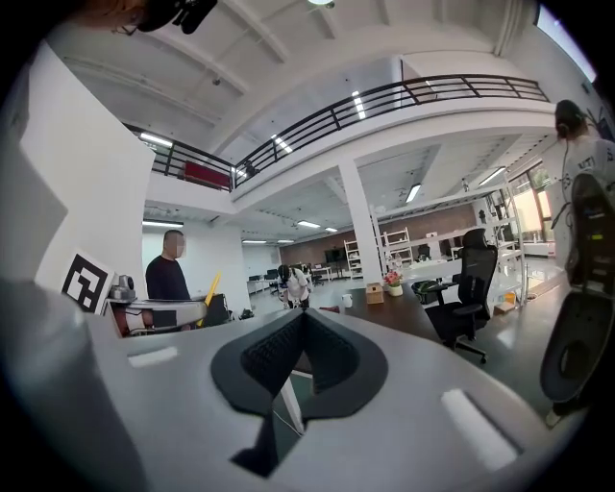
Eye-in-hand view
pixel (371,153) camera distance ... 5.1ft
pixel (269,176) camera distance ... 7.2ft
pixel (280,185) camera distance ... 7.2ft
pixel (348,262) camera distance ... 18.1ft
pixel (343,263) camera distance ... 18.5ft
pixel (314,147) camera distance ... 5.9ft
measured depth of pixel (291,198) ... 10.2ft
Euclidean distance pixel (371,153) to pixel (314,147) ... 2.5ft
